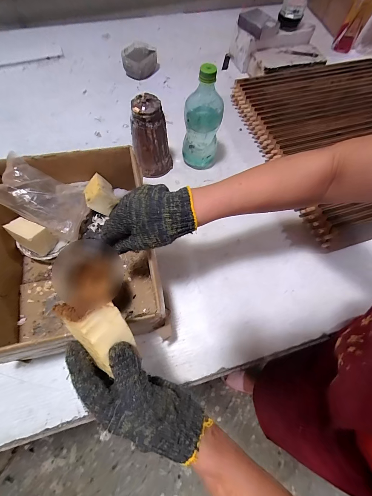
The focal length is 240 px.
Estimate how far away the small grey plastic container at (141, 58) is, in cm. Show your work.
Endpoints: (139, 41), (139, 80)
Real size ≈ 11.6 cm
Size in pixels = 80 − 41 = 39 px
Depth = focal length × real size / size in pixels = 240 × 11.6 / 39 = 71.4 cm
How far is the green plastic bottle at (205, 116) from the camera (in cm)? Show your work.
Endpoints: (206, 62), (201, 170)
Real size ≈ 22.1 cm
Size in pixels = √((206 − 201)² + (170 − 62)²) = 108 px
Depth = focal length × real size / size in pixels = 240 × 22.1 / 108 = 49.1 cm
